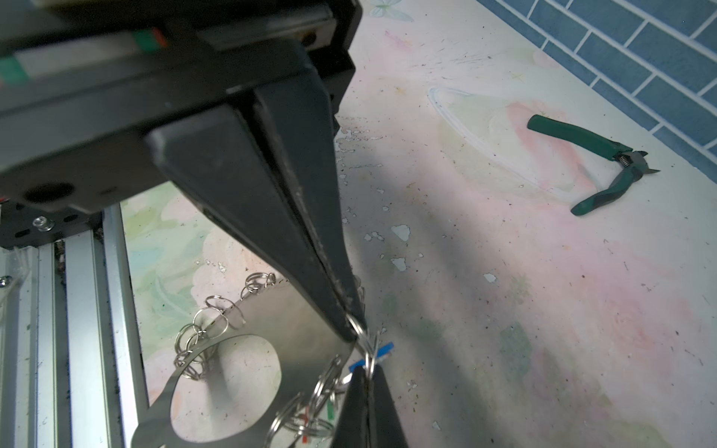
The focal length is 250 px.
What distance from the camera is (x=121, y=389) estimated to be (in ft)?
0.63

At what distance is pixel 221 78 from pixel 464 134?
1.174 ft

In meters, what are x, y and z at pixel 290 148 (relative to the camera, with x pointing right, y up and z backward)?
(-0.020, 0.022, -0.069)

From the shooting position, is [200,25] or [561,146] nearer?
[200,25]

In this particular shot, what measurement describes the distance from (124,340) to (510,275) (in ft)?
1.17

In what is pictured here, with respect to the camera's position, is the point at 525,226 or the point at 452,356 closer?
the point at 452,356

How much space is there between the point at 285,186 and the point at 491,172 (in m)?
0.32

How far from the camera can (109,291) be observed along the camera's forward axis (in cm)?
22.8

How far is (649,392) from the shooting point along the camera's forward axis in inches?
8.92

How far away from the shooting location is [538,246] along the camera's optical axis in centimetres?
28.5

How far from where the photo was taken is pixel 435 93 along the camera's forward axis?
39.3cm

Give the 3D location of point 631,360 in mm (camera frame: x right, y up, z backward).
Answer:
(253, -111, -238)

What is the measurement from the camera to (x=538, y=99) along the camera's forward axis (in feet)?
1.36

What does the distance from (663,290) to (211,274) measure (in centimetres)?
47.2

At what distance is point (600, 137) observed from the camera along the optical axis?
0.36m

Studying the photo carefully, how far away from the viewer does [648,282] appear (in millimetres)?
279

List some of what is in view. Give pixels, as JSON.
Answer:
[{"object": "keyring", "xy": [324, 387]}, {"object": "green tag", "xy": [331, 409]}, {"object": "red tag", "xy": [305, 439]}, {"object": "blue tag", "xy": [384, 349]}]

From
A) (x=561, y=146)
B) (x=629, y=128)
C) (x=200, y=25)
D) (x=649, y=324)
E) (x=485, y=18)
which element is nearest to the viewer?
(x=200, y=25)
